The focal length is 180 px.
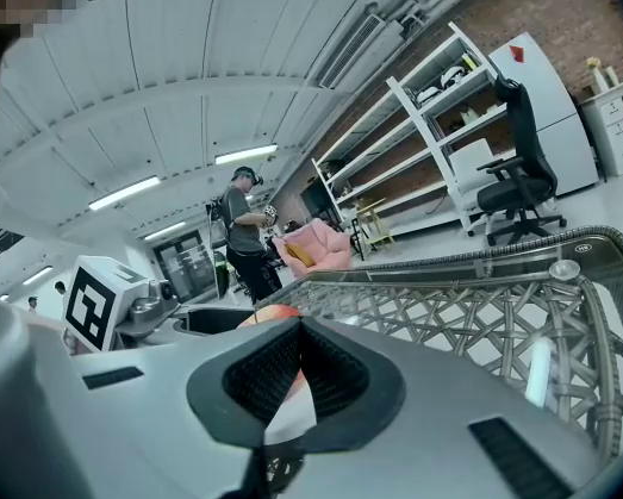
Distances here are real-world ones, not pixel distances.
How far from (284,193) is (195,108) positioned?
12.557 ft

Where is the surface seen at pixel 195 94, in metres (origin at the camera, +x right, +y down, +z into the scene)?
(-1.296, -1.700, 1.328)

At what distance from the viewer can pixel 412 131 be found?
213.7 cm

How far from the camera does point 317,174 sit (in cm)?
424.3

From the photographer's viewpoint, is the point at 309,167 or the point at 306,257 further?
the point at 309,167

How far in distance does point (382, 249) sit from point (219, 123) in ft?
10.824

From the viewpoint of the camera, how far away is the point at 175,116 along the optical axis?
5.282 ft

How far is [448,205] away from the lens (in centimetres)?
225.3

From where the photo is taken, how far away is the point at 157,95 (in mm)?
1068

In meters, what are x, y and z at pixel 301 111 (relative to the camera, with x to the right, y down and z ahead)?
(-0.161, -2.645, 2.835)

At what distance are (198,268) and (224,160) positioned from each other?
10.703 ft

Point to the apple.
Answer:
(274, 313)

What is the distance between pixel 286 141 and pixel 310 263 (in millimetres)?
3346

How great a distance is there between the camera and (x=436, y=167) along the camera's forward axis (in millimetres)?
2176

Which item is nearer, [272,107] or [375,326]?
[375,326]

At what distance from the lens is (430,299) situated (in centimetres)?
20.3

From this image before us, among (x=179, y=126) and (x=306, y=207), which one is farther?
(x=306, y=207)

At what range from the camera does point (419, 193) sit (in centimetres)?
208.5
